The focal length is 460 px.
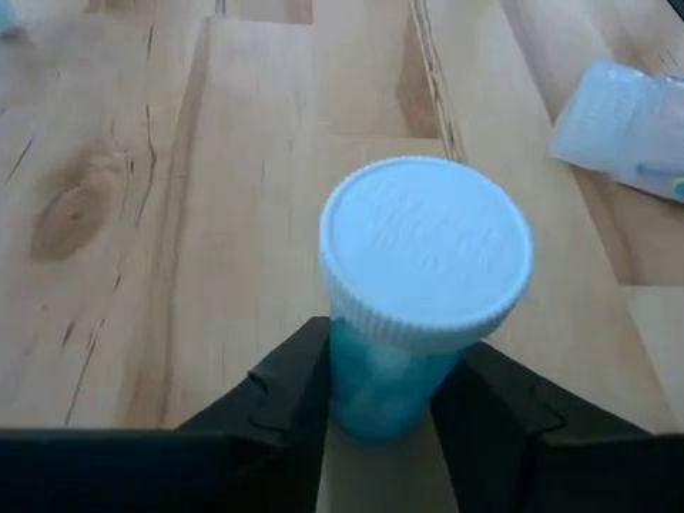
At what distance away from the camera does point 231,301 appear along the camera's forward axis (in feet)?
0.388

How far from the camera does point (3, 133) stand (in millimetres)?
140

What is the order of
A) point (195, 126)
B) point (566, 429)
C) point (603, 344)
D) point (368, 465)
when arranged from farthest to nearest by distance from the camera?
1. point (195, 126)
2. point (603, 344)
3. point (368, 465)
4. point (566, 429)

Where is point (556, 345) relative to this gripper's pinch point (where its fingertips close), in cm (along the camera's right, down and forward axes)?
(4.6, 0.4, 1.2)

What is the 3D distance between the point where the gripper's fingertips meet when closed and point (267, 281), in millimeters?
36

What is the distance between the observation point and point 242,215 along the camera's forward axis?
133 mm

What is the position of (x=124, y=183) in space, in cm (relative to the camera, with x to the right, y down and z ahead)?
(-6.4, -2.2, 13.5)

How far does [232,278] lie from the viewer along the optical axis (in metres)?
0.122

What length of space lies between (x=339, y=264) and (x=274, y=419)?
0.022 meters

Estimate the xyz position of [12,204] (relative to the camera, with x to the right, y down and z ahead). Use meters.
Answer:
(-0.091, -0.014, 0.127)

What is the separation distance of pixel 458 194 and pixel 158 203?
0.095 metres

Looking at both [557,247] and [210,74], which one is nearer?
[557,247]

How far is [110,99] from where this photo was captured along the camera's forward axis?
0.154m

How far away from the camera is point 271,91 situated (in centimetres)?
16.4

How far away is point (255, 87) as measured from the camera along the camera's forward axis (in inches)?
6.49

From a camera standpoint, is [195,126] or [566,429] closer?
[566,429]

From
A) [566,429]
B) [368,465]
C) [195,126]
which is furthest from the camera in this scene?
[195,126]

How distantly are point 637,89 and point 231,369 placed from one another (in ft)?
0.466

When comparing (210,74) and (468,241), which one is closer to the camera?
(468,241)

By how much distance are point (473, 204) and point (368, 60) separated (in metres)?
0.134

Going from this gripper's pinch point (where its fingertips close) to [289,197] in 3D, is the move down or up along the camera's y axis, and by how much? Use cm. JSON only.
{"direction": "up", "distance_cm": 3.8}

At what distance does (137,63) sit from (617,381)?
0.183m

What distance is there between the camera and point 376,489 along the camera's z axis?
9.8 centimetres

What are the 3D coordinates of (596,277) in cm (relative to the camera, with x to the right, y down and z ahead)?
(7.5, 0.6, 13.5)

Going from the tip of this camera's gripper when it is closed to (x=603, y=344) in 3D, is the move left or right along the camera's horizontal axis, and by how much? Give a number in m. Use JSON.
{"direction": "right", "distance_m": 0.060}

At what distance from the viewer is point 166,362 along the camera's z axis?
10.8cm
